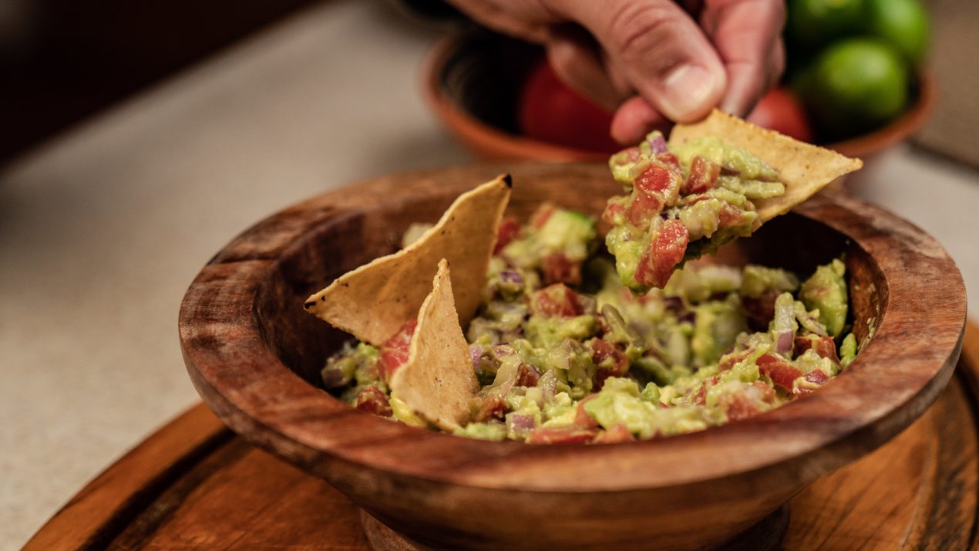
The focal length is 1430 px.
Question: Can you estimate how wide the green lime located at [855, 86] actually is? I need it in cm.
Answer: 4.6 centimeters.

Question: What's the camera's distance to the tortilla chip located at [414, 271]? I need it in cm.
Answer: 44.3 centimeters.

Question: depth from camera for the red tomato located at [563, 114]
I need it in cm.
Answer: 63.8 centimeters.

Question: Find the distance between the green lime located at [855, 86] and the camera. I need it in cm.
Answer: 61.1 centimeters.

